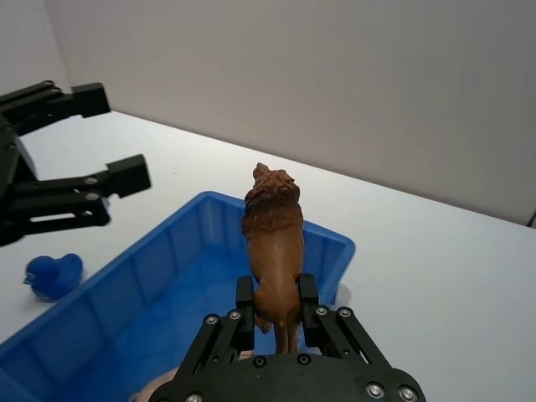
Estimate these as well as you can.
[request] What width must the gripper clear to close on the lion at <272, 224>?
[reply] About 2.8 cm.
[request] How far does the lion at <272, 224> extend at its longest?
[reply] About 7.9 cm.
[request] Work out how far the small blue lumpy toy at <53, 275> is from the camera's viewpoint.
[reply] About 31.6 cm.
